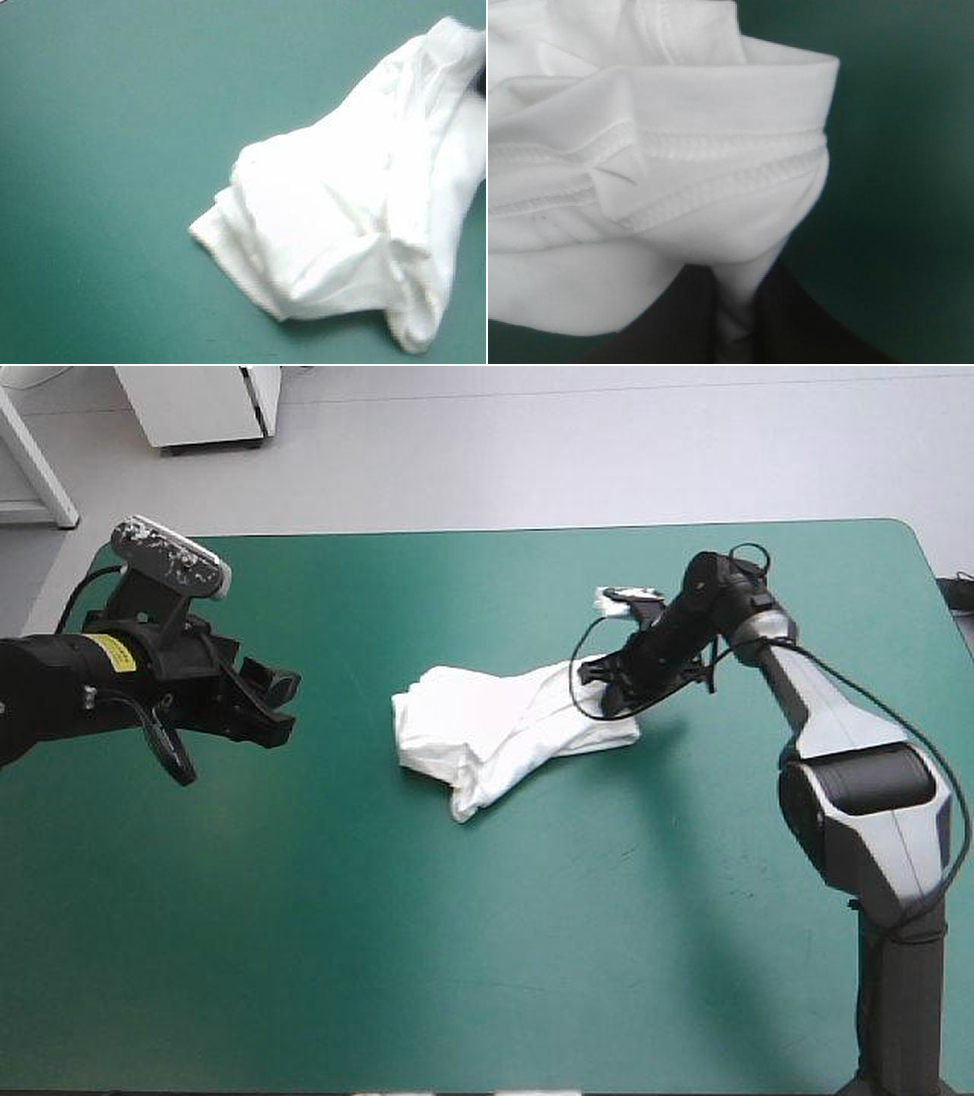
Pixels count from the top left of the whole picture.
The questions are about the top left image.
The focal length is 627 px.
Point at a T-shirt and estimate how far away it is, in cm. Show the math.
Pixel: (354, 225)
Edge pixels: (287, 318), (483, 29)
Apparent size = sqrt((483 - 287)^2 + (318 - 29)^2) = 349 px
Physical size: about 26.8 cm
Distance from the camera = focal length * physical size / apparent size = 627 * 26.8 / 349 = 48.1 cm
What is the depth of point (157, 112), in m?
0.539
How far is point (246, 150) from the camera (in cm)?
49.8
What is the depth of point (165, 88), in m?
0.549
